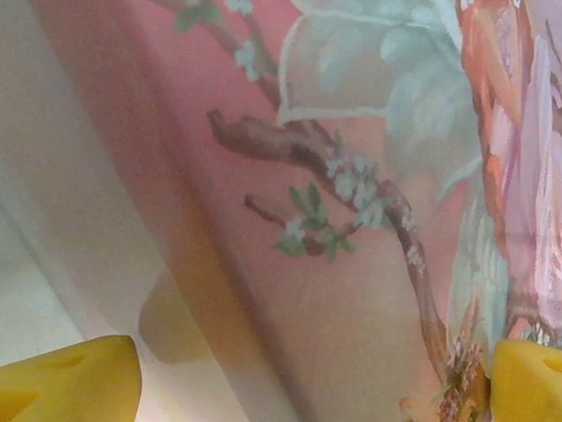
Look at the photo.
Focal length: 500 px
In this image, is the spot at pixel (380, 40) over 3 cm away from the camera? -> Yep
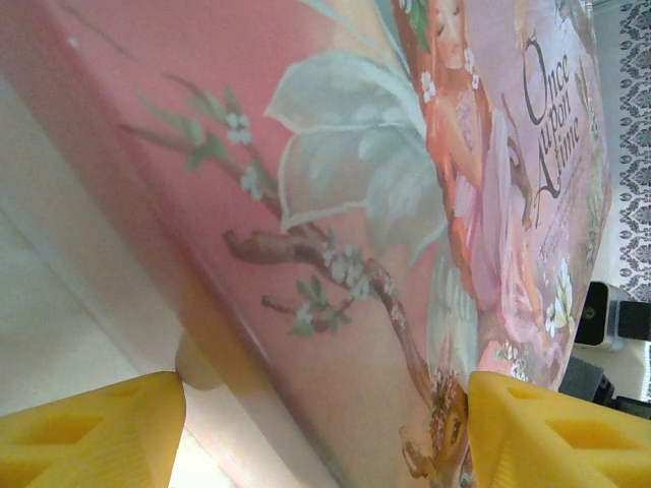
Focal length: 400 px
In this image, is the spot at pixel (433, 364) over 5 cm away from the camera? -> Yep
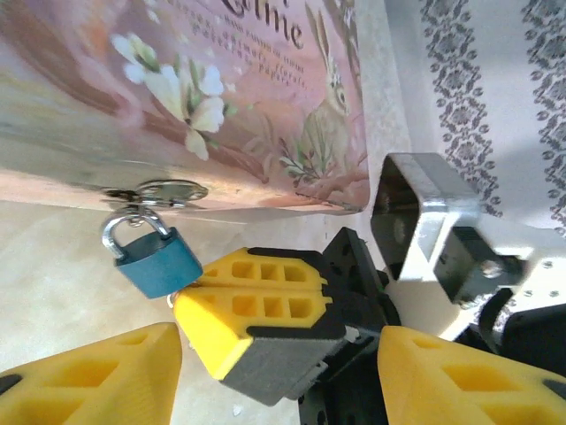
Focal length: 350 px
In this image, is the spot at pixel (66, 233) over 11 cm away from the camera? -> Yep
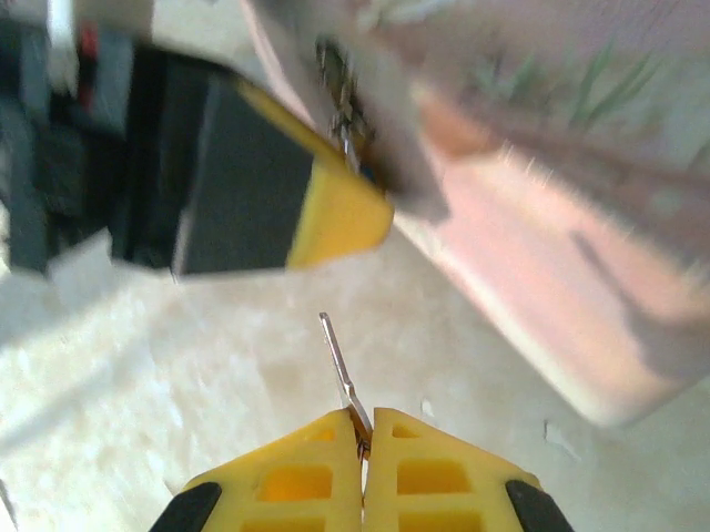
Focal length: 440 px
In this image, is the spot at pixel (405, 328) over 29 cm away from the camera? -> Nope
